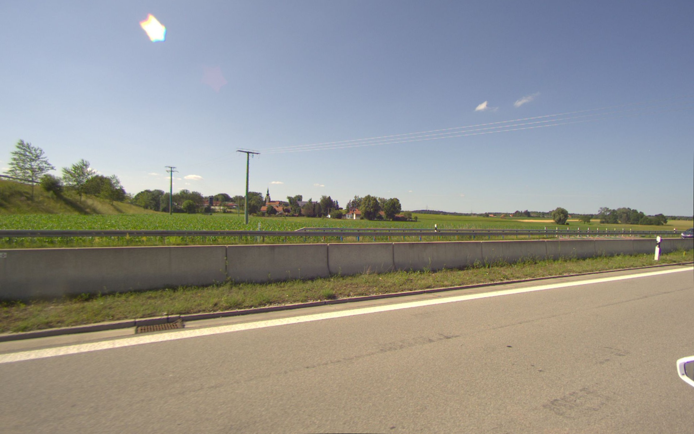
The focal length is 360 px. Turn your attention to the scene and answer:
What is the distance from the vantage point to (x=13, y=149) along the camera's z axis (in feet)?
196

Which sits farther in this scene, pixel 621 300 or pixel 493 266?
pixel 493 266

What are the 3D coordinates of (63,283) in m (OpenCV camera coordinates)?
(-4.74, 1.01, 5.89)

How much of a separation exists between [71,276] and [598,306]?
9.26 meters

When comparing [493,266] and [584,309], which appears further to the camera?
[493,266]

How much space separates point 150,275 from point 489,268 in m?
8.54

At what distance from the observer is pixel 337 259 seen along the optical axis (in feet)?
28.3

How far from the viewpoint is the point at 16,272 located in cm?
564

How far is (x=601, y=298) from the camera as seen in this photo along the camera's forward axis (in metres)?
7.19

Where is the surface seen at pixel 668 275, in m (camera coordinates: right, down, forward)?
(9.57, 1.61, 10.68)

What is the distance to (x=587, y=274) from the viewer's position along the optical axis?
10639 mm

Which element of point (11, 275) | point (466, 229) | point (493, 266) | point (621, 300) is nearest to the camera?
point (11, 275)

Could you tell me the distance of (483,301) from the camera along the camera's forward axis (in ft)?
22.6

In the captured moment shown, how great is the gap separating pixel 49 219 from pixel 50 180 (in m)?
44.8

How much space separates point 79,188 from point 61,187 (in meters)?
2.93

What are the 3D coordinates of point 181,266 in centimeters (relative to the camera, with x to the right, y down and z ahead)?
(-323, 87, 686)

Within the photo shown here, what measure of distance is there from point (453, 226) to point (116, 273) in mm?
26488

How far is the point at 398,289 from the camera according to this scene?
25.4 feet

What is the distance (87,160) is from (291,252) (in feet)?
299

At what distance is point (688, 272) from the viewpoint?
38.2 ft

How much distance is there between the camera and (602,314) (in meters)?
5.90

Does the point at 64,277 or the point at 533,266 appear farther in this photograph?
the point at 533,266

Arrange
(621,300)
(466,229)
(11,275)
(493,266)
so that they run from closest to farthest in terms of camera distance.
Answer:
(11,275) < (621,300) < (493,266) < (466,229)
